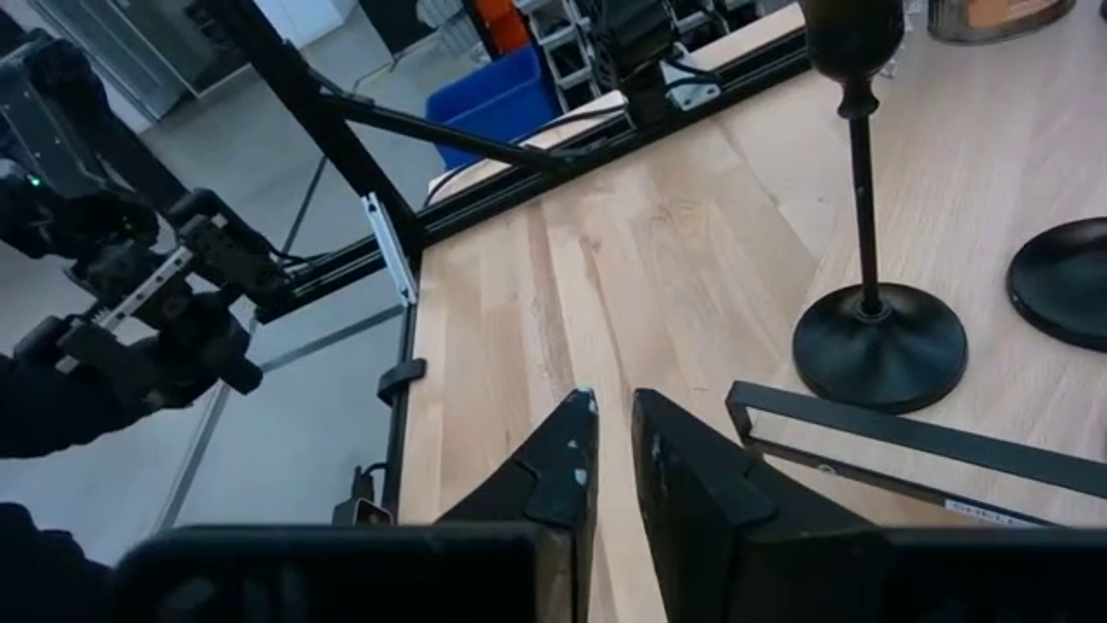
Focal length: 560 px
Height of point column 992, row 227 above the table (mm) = 148
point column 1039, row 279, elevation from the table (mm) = 158
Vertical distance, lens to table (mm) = 381
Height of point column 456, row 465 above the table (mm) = 0
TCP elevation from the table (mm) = 293
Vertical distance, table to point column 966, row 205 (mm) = 147
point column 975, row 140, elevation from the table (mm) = 147
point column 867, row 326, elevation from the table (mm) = 171
